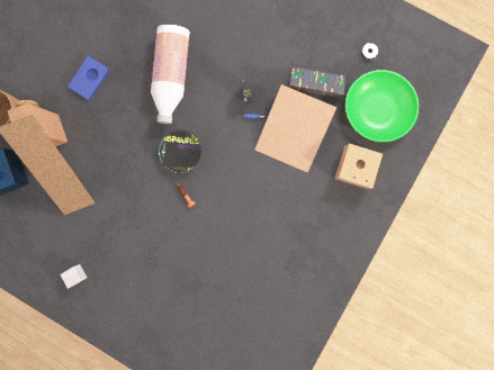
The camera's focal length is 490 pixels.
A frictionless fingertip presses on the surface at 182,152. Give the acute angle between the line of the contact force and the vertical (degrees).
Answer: 0
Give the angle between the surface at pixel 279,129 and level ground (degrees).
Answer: 21
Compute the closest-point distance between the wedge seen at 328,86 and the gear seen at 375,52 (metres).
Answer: 0.05
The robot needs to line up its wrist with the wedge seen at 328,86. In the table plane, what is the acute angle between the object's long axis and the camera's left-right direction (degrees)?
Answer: 10
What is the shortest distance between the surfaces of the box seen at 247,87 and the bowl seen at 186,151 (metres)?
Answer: 0.12
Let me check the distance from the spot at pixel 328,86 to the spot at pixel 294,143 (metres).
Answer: 0.13
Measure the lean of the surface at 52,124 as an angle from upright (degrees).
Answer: 0
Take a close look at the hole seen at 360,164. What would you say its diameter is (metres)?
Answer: 0.02
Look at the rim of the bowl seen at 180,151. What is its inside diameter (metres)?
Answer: 0.08
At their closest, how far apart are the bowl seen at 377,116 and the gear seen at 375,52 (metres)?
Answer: 0.03
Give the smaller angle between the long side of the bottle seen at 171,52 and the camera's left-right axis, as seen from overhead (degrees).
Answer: 85
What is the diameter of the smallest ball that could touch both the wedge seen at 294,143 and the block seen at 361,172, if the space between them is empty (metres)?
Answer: 0.05
